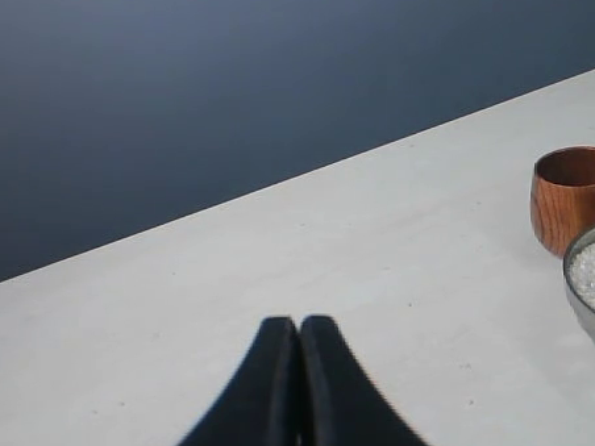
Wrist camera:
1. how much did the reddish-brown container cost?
Can't tell, the photo doesn't show its price.
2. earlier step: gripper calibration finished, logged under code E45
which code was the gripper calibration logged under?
It was logged under code E45.
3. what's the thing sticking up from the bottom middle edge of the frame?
It's the dark gripper's fingers, out of focus.
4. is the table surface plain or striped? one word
Plain
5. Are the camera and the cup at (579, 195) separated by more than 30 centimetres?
yes
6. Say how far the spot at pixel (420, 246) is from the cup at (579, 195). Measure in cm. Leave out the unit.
16.0
